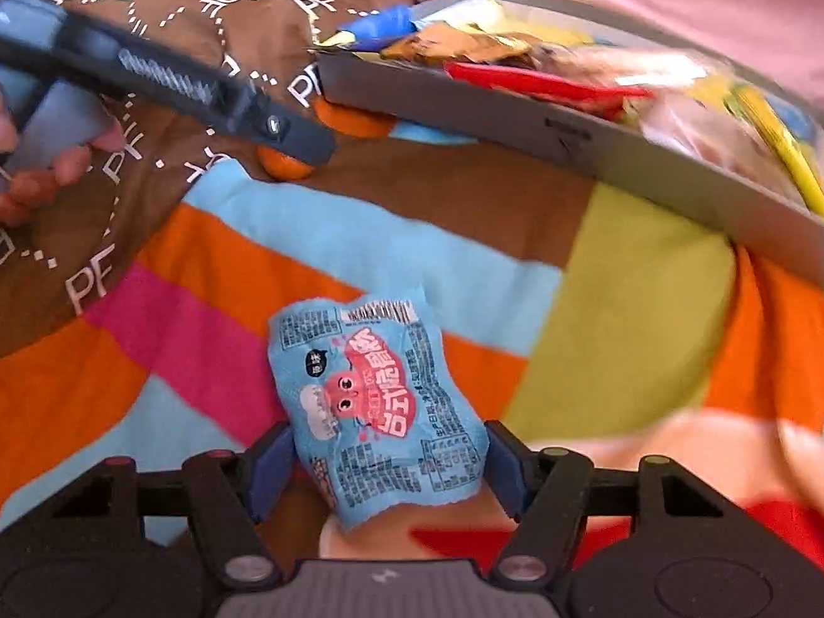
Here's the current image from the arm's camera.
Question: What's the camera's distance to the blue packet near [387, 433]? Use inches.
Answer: 4.9 in

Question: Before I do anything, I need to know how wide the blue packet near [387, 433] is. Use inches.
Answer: 1.9 in

